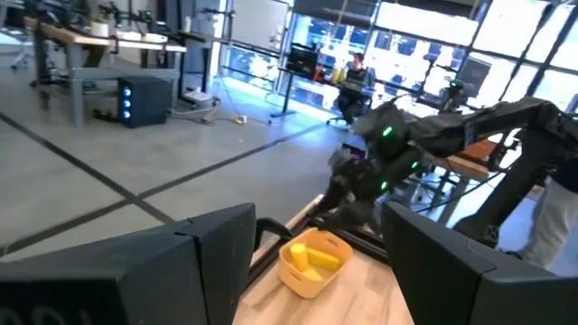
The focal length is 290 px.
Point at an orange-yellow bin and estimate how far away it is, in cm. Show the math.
Position in the image: (320, 240)
Opposite edges: (293, 240), (332, 280)
Apparent size = sqrt((332 - 293)^2 + (280 - 240)^2) = 56 px
True size: about 11.5 cm
Depth = focal length * true size / apparent size = 290 * 11.5 / 56 = 59.6 cm
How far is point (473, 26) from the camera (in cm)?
376.3
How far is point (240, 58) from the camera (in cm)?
496.4
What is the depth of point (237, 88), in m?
5.31
